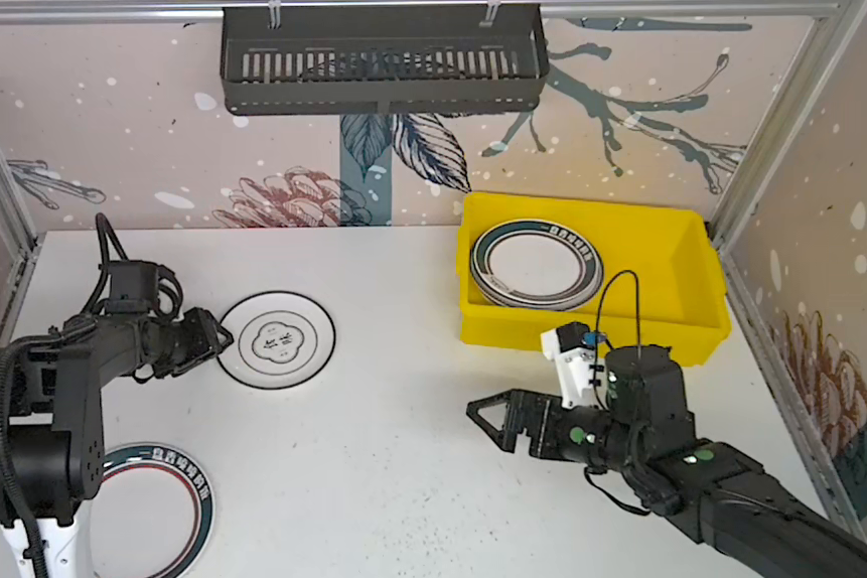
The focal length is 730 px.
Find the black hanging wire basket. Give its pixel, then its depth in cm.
(301, 62), 110.4 cm
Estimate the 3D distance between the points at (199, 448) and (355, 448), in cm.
21.4
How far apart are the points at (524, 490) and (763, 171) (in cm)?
66.2
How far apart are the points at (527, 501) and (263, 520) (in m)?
0.34
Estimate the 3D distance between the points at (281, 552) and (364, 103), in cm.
57.0
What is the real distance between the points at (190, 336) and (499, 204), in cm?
55.7
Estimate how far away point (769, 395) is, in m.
1.05
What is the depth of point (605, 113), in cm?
113.4
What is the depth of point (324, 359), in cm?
106.5
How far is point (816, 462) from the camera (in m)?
1.02
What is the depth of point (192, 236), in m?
1.28
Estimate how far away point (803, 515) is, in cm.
54.8
